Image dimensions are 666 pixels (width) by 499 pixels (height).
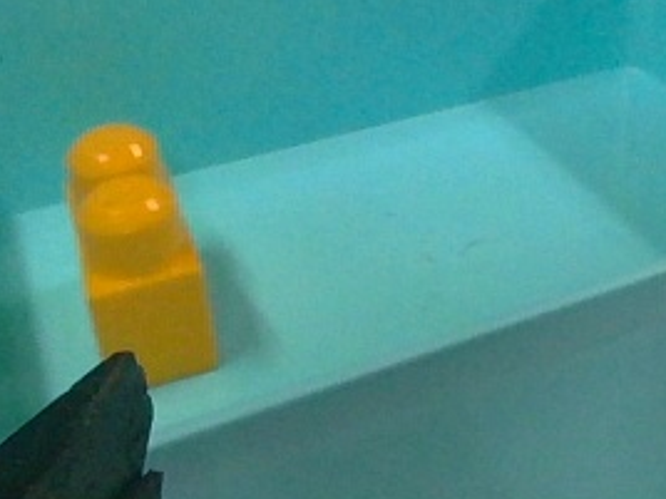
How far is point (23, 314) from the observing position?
0.333 meters

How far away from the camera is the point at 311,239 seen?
353 millimetres

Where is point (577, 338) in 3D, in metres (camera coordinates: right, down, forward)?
(0.041, 0.015, 0.165)

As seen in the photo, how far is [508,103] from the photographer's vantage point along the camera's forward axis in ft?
1.367

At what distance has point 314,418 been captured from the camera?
15.3 cm

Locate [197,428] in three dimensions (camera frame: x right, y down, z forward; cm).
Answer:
(-1.8, 2.5, 14.7)

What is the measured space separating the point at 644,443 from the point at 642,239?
0.149 metres

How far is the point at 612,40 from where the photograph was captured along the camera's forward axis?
426 millimetres

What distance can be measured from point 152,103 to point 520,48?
0.501 ft

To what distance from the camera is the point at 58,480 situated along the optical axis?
87mm

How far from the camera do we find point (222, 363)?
1.000 ft

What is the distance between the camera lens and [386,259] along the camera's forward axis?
0.340 m

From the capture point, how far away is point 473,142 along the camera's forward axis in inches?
15.57

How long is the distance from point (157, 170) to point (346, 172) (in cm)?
10.4

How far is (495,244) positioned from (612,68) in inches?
5.47

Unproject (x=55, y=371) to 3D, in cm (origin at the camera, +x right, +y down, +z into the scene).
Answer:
(-7.8, 3.4, 31.0)
